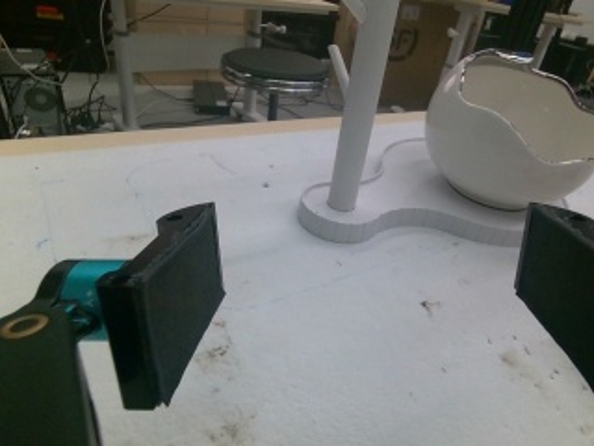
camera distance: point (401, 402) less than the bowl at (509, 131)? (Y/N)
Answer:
Y
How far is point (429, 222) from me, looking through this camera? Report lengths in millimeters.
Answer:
about 297 millimeters
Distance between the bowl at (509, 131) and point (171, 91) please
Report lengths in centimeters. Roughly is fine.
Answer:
about 227 centimeters
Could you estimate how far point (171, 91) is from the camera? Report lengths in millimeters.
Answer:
about 2267 millimeters
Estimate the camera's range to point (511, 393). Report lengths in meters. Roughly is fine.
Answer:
about 0.19 meters
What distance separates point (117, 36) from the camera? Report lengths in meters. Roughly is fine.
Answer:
about 1.50 meters
